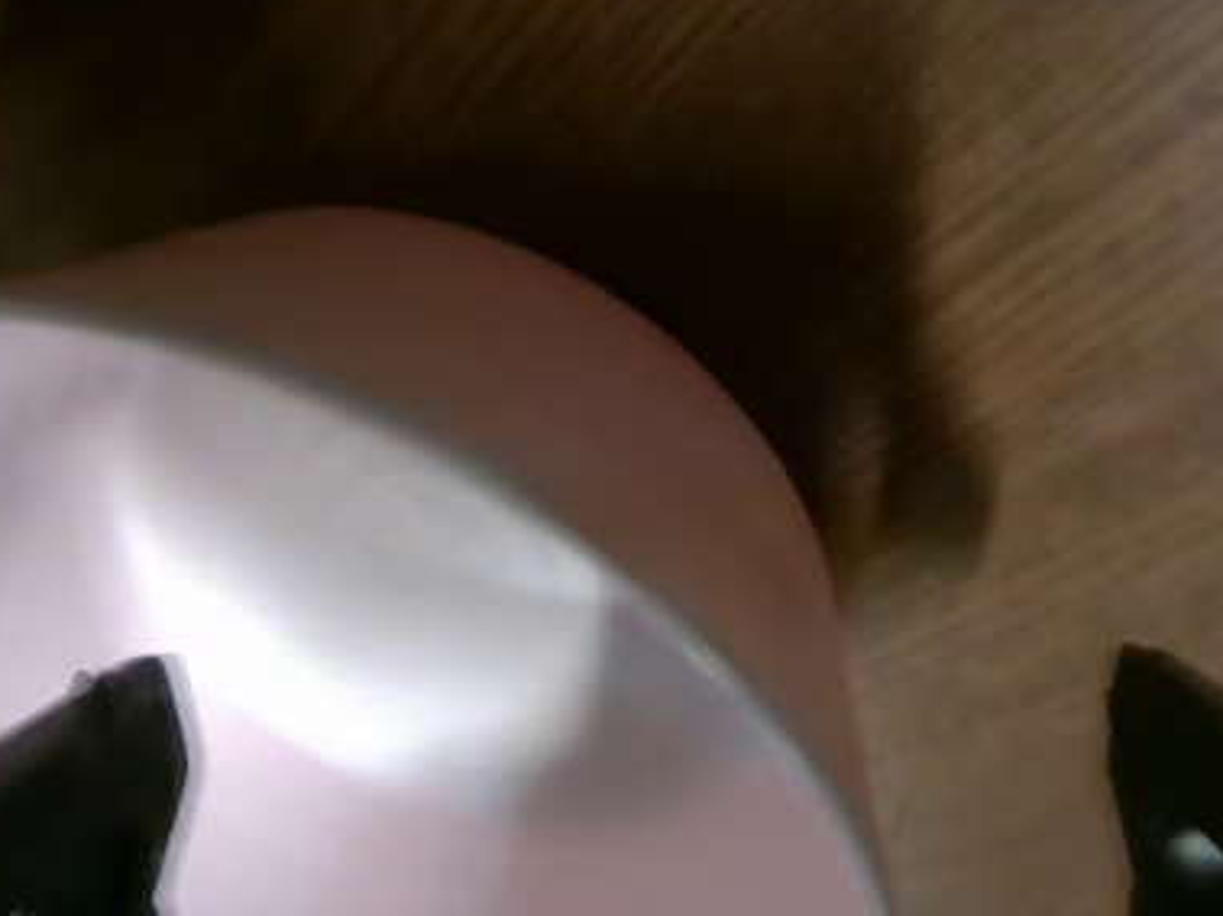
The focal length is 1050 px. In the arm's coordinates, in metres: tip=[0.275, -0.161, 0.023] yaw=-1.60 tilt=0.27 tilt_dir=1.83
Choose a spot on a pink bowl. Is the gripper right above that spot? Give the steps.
Pink bowl: at (312, 451)
Spot straight below the gripper: (693, 502)
Gap right in the image ≈ -0.045 m
Gap up in the image ≈ 0.003 m
Image right, in the arm's axes = (cos(yaw), sin(yaw)) = (cos(-1.60), sin(-1.60)) = (-0.029, -1.000)
Image up, in the arm's axes = (-sin(yaw), cos(yaw)) = (1.000, -0.029)
Move = gap right × image right + gap up × image up = -0.045 × (-0.029, -1.000) + 0.003 × (1.000, -0.029) = (0.004, 0.045) m
Goal = tip + move = (0.275, -0.161) + (0.004, 0.045) = (0.279, -0.116) m
Length of the move = √(0.004² + 0.045²) = 0.045 m
Lined up (within 0.02 m)? 0.045 ≥ 0.02, so no
